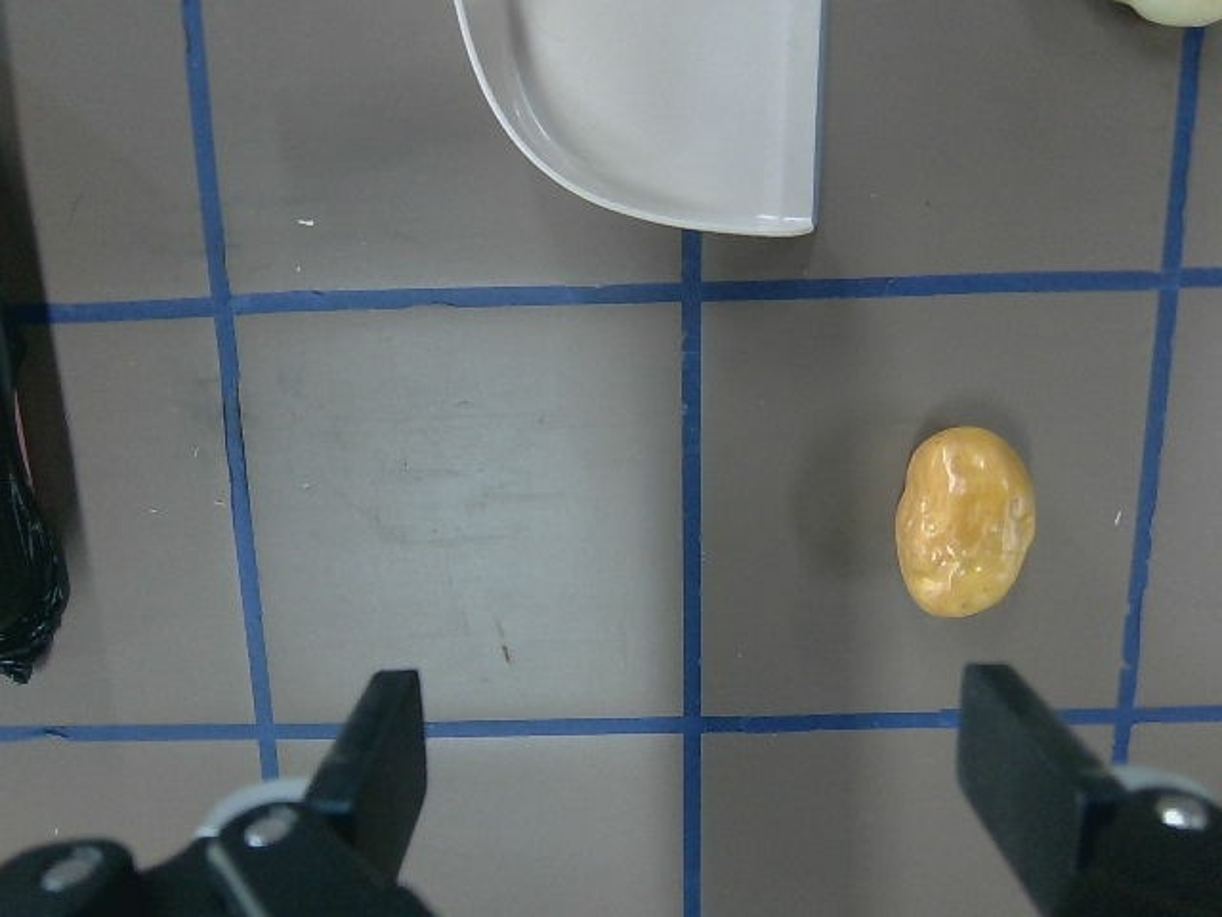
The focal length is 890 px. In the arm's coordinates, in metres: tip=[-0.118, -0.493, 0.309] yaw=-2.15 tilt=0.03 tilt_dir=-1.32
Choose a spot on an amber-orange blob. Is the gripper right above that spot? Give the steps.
Amber-orange blob: at (969, 520)
Spot straight below the gripper: (652, 420)
Offset right in the image ~ 0.149 m
Offset up in the image ~ -0.043 m
Image right, in the arm's axes = (cos(yaw), sin(yaw)) = (cos(-2.15), sin(-2.15)) = (-0.547, -0.837)
Image up, in the arm's axes = (-sin(yaw), cos(yaw)) = (0.837, -0.547)
Move = offset right * image right + offset up * image up = 0.149 * (-0.547, -0.837) + (-0.043) * (0.837, -0.547) = (-0.117, -0.101) m
Goal = tip + move = (-0.118, -0.493) + (-0.117, -0.101) = (-0.235, -0.594) m
Length of the move = sqrt((-0.117)**2 + (-0.101)**2) = 0.155 m
Lined up (within 0.02 m)? 0.155 >= 0.02, so no
